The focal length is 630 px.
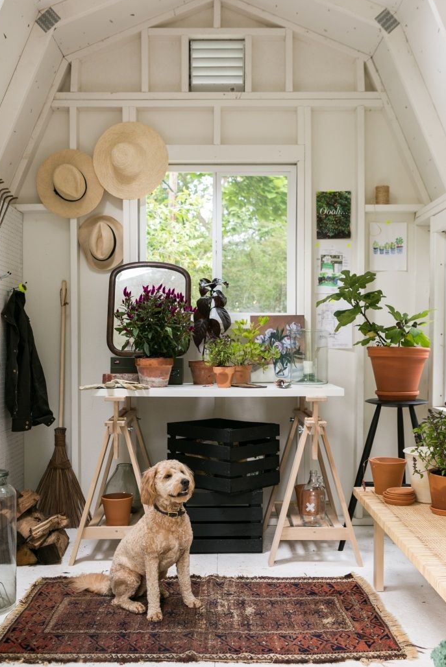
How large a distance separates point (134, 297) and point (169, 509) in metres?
1.60

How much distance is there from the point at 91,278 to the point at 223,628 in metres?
2.24

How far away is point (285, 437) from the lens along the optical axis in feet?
13.0

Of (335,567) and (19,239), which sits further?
(19,239)

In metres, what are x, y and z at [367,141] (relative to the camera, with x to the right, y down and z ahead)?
(0.91, -1.20, 3.94)

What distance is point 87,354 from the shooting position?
3901 mm

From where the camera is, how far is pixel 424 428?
8.74 ft

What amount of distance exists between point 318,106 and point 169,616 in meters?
3.00

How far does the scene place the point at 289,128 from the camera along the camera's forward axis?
155 inches

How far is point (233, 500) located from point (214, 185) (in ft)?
6.30

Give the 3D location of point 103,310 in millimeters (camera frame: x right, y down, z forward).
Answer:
(-745, -146, 3909)

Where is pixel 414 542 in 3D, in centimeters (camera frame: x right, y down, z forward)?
(67, 73, 221)

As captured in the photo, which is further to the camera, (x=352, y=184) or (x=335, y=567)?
(x=352, y=184)

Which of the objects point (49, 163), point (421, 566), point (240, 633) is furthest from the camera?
point (49, 163)

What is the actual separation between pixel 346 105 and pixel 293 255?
98cm

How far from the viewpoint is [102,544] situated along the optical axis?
11.5ft

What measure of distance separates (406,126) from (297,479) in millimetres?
2225

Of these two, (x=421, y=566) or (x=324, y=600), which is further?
(x=324, y=600)

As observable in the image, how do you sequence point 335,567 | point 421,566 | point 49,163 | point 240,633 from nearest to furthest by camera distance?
point 421,566 < point 240,633 < point 335,567 < point 49,163

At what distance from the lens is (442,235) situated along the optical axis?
3.61 metres

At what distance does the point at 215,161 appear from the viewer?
12.8 feet

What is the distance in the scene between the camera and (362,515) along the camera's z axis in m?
3.83

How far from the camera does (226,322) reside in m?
3.63
